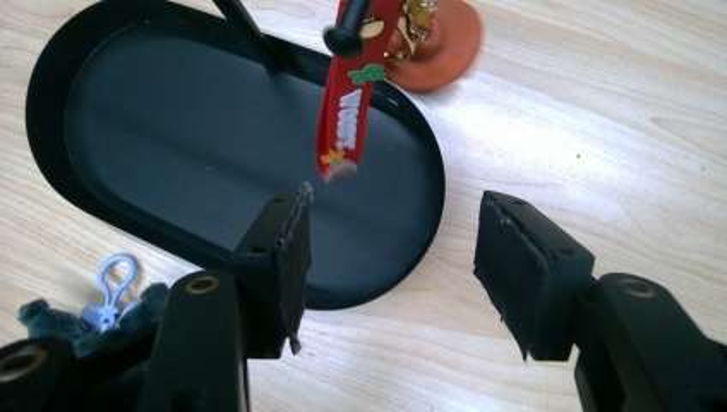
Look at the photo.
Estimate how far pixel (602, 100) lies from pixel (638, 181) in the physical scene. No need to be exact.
6 centimeters.
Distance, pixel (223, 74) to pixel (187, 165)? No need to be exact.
7 centimeters.
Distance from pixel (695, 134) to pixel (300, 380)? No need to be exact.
31 centimeters.
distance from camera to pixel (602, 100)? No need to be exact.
25 centimeters.
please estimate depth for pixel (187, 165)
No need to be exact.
27 centimeters.
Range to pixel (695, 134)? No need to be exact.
24 centimeters.
